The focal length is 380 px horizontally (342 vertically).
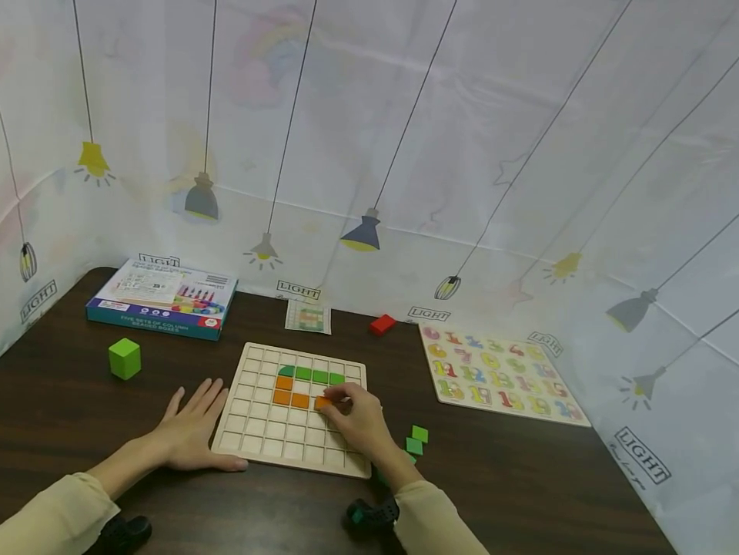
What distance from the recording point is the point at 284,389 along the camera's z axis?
0.602m

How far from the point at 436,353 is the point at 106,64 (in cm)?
77.8

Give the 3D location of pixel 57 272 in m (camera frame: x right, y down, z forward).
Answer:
(-0.561, -0.010, 0.621)

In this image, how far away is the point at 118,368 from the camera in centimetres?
52.8

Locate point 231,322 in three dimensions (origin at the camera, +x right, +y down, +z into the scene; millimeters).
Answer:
(-270, 98, 715)

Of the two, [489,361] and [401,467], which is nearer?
[401,467]

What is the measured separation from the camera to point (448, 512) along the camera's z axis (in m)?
0.436

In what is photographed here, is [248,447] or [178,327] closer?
[248,447]

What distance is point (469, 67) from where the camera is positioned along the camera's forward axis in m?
0.544

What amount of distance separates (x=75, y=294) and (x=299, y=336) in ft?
1.439

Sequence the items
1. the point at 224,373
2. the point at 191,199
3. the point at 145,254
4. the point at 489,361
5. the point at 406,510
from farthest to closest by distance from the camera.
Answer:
1. the point at 489,361
2. the point at 145,254
3. the point at 191,199
4. the point at 224,373
5. the point at 406,510

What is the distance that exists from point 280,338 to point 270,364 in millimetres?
73

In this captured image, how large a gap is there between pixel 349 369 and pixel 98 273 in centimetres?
56.0

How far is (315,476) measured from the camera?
1.655ft

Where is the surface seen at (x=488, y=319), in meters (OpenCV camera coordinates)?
(0.256, 0.103, 0.870)

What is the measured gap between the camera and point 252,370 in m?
0.620

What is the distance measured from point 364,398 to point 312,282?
0.316 m

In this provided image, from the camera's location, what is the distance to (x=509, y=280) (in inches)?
31.16

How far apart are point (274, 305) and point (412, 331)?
1.000ft

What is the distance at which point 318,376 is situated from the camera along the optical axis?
64.9cm

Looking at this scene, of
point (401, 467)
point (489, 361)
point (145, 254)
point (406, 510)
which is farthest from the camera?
point (489, 361)

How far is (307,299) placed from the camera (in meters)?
0.815

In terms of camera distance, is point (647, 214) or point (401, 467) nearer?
point (401, 467)
